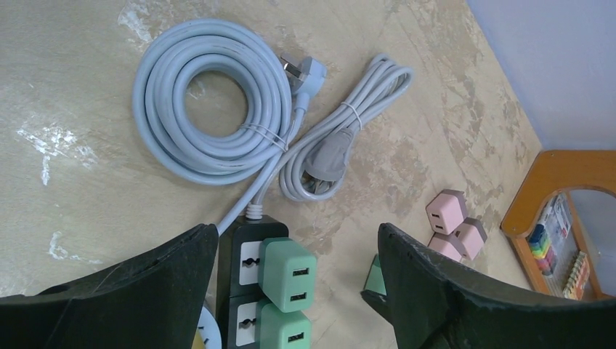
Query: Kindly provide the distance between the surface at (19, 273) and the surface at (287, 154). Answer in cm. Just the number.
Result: 19
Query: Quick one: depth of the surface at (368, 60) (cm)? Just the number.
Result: 33
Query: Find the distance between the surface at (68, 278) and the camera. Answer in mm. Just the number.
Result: 206
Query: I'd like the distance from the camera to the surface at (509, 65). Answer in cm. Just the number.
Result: 46
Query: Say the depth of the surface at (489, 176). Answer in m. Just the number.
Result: 0.48
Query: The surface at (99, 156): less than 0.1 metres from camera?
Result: no
